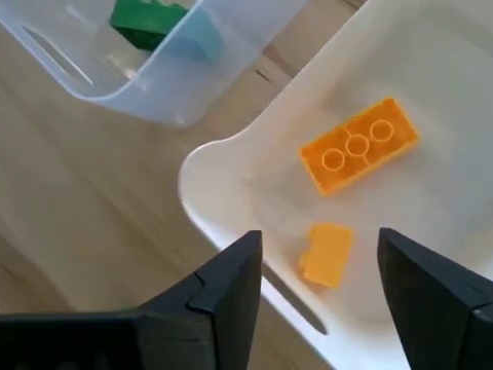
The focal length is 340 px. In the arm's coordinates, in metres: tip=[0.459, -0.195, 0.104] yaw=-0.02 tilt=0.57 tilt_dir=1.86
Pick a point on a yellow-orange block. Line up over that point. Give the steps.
Yellow-orange block: pixel (375, 137)
Where the gripper would land: (336, 243)
Offset right in the picture: about 0.023 m
Offset up in the picture: about 0.060 m
Picture right, in the arm's axes = (cos(yaw), sin(yaw)) = (cos(-0.02), sin(-0.02)) = (1.000, -0.020)
Picture up, in the arm's axes = (-sin(yaw), cos(yaw)) = (0.020, 1.000)
Move = offset right * picture right + offset up * picture up = 0.023 * (1.000, -0.020) + 0.060 * (0.020, 1.000) = (0.024, 0.060) m
Goal = tip + move = (0.459, -0.195) + (0.024, 0.060) = (0.483, -0.135) m
Distance to move = sqrt(0.024^2 + 0.060^2) = 0.065 m
Lined up already (within 0.02 m)? 0.065 >= 0.02, so no
